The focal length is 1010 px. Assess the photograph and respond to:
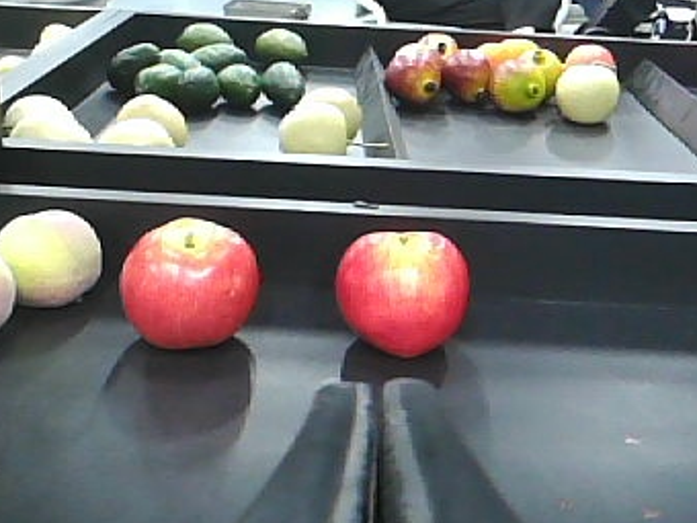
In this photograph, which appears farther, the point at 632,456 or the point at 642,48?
the point at 642,48

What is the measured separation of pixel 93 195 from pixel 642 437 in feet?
1.535

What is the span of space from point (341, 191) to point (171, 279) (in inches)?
10.70

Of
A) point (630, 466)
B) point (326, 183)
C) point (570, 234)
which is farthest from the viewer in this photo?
point (326, 183)

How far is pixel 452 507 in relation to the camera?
88mm

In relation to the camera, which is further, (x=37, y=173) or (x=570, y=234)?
(x=37, y=173)

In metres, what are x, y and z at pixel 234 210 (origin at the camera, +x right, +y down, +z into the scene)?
(-0.093, -0.042, 0.829)

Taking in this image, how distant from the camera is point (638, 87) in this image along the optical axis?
152.2 cm

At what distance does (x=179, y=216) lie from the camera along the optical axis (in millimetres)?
833

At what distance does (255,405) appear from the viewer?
68.3 cm

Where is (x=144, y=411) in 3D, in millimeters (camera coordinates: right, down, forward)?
(-133, 97, 671)

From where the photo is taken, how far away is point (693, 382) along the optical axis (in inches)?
28.87

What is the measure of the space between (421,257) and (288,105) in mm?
666

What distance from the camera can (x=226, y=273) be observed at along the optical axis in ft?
2.355

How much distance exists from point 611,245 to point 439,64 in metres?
0.644

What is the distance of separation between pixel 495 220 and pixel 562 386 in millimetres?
165

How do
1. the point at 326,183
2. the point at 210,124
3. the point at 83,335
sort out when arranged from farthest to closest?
1. the point at 210,124
2. the point at 326,183
3. the point at 83,335

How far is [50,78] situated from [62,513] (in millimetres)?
772

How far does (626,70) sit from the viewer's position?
5.128ft

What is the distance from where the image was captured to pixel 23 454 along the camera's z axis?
2.041ft

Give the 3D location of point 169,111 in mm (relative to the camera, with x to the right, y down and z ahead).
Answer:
(-193, -161, 1085)

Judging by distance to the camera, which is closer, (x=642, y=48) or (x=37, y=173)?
(x=37, y=173)

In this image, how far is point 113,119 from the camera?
4.144 feet
